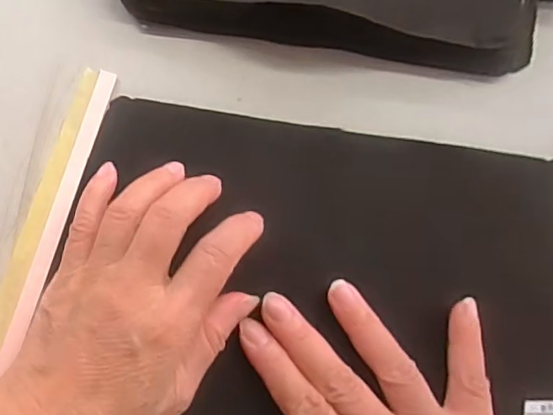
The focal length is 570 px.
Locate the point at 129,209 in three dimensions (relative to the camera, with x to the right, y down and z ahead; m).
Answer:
(-0.071, 0.001, 0.267)

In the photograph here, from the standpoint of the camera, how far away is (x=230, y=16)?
1.022 ft

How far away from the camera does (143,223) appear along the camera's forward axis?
0.869 ft

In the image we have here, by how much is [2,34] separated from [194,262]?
170mm

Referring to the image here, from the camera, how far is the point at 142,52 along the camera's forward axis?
12.26 inches

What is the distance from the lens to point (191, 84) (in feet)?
1.042

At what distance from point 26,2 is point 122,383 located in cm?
21.5

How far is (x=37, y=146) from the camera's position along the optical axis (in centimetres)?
29.3

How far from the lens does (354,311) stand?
1.036 ft

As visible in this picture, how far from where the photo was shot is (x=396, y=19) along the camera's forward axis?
323mm

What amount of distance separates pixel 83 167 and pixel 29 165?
30mm

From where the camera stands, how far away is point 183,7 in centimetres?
30.4

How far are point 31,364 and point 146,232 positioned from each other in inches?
3.19

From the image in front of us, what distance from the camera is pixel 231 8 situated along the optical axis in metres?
0.308

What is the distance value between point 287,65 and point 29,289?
7.49 inches

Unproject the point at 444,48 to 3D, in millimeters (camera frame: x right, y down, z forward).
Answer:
(85, -87, 341)

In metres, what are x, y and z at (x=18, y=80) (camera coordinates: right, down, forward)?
(-0.144, -0.071, 0.293)

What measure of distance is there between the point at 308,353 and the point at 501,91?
18.4 centimetres
